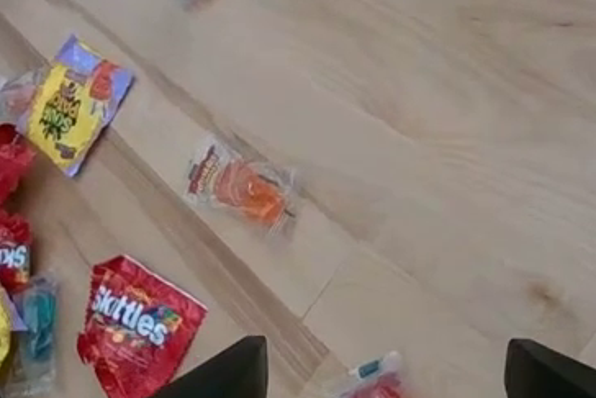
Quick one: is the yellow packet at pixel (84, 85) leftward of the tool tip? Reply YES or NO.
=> YES.
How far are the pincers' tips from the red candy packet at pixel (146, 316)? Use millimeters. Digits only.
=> 201
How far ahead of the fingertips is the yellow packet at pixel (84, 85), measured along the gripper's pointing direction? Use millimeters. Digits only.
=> 275
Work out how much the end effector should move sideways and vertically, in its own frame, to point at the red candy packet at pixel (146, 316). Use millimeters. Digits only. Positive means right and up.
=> -111, -68
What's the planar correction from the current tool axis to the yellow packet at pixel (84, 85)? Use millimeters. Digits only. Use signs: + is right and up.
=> -181, 42
